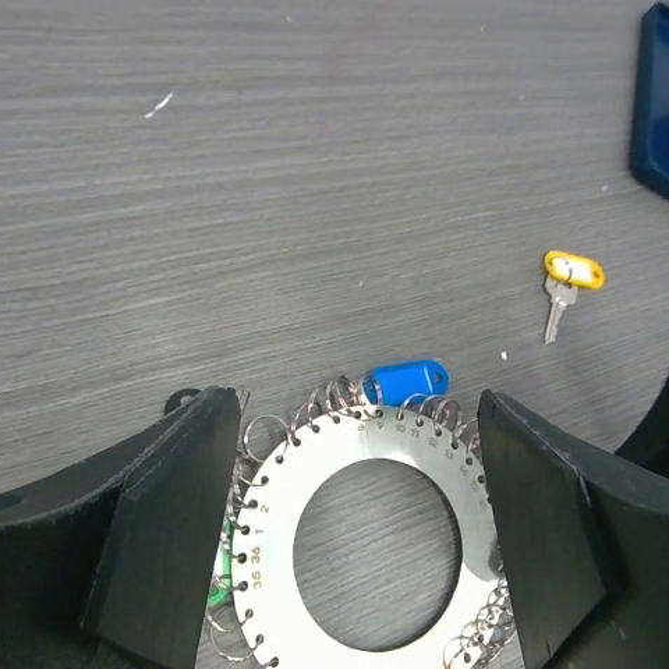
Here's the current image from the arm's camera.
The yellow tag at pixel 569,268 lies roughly 255 mm from the fingertips.
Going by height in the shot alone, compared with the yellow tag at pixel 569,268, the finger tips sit lower.
